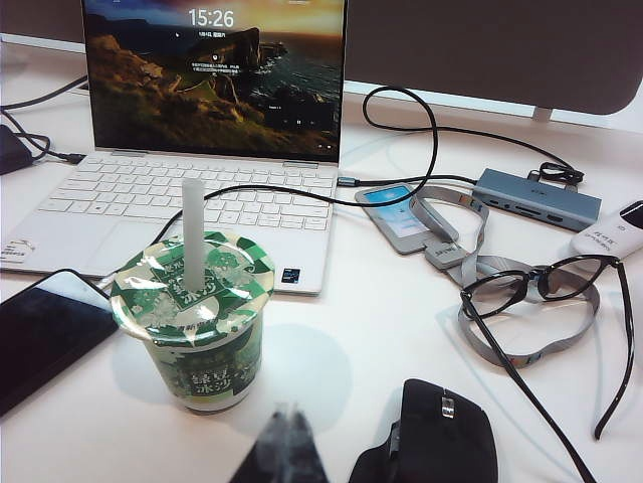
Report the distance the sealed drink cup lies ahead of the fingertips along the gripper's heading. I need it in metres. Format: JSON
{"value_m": 0.116}
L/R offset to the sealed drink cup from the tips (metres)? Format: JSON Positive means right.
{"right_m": -0.061}
